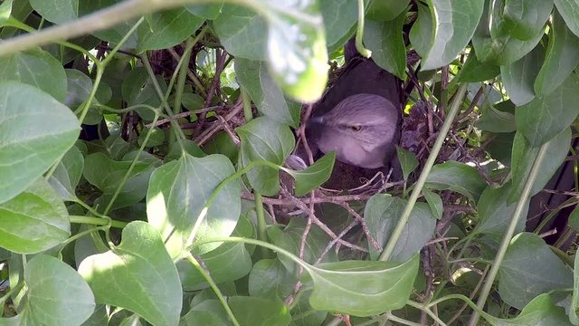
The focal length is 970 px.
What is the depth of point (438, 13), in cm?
26.3
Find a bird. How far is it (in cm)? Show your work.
Location: (358, 130)
Endpoints: (309, 132), (399, 129)
Size in the image = sqrt((399 - 309)^2 + (132 - 129)^2) = 90 px
Actual size ≈ 5.0 cm
Distance from the camera = focal length * actual size / size in the image = 970 * 5.0 / 90 = 53.9 cm
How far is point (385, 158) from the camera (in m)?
0.541
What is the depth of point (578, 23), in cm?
28.7
